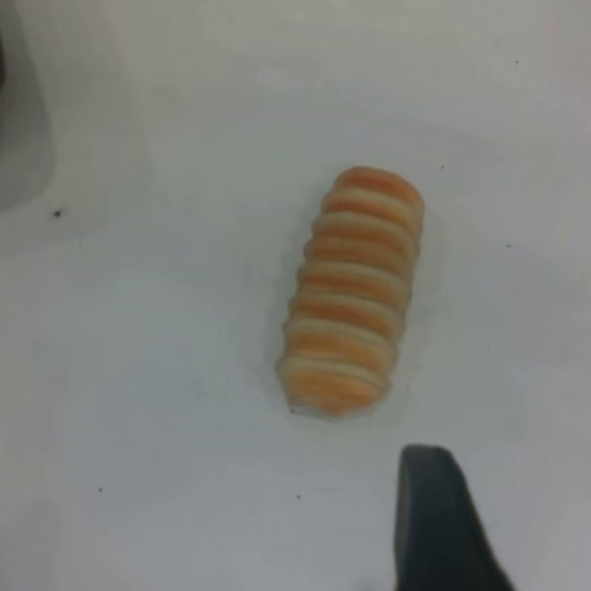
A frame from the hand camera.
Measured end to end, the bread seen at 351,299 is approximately 14.1 cm.
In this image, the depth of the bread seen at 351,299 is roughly 40.3 cm.
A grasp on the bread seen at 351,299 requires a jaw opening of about 6.1 cm.
